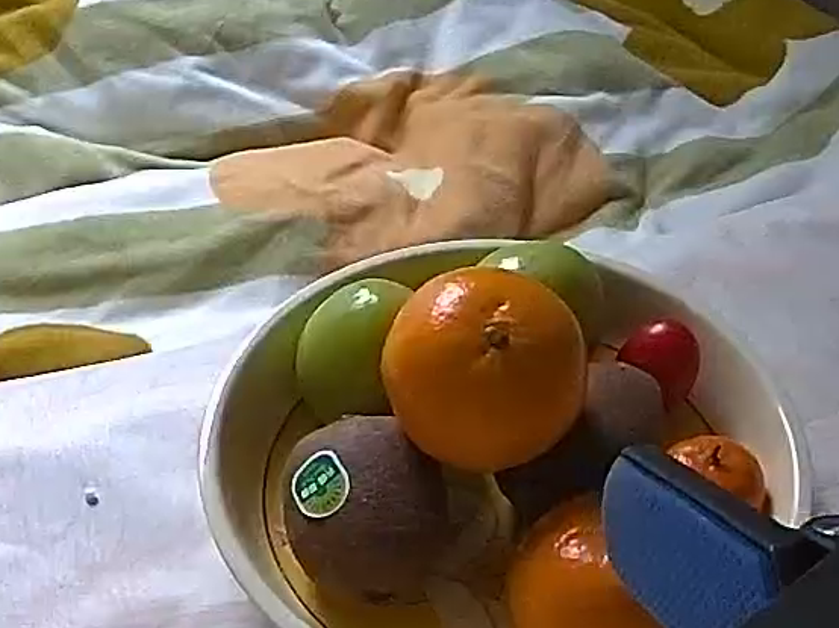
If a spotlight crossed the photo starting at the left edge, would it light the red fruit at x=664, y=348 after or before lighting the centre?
After
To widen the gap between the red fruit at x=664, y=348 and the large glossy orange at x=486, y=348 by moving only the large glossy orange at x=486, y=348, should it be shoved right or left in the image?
Left
